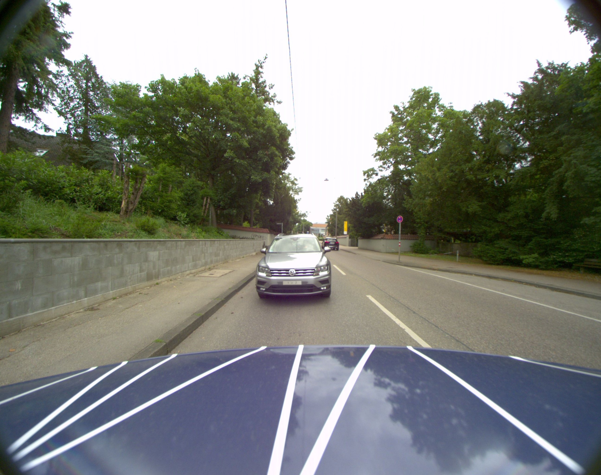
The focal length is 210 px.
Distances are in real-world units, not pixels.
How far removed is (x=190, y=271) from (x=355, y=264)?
8645 mm

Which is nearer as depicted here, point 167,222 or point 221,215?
point 167,222

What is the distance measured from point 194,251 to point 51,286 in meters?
4.45

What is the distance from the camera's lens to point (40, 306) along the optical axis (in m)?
3.17

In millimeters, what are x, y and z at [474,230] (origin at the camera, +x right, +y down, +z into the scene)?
(10882, -571, 13298)

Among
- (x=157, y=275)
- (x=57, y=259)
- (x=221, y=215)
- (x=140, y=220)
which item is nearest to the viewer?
(x=57, y=259)

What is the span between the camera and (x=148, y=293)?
5378mm

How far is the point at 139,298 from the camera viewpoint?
16.3ft

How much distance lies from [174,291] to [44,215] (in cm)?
386

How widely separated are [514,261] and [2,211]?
19280 millimetres

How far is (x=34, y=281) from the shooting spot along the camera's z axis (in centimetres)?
308

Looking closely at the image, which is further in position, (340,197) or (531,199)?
(340,197)

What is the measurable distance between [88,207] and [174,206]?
3.14m

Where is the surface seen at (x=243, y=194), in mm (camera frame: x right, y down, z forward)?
(-5096, -4023, 18606)

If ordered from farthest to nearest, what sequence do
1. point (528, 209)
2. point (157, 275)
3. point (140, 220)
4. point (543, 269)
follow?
point (528, 209) → point (543, 269) → point (140, 220) → point (157, 275)

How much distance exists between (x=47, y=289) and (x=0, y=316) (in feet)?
1.83

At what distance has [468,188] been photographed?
14.2 metres

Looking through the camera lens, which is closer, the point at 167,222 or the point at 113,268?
the point at 113,268

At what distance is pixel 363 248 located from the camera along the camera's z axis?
29.3m

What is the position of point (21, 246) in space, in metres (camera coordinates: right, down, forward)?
(-5.00, 0.12, 3.77)

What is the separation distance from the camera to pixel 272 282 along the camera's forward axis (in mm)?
4666

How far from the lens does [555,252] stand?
10.6 m

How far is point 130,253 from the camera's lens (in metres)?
4.79
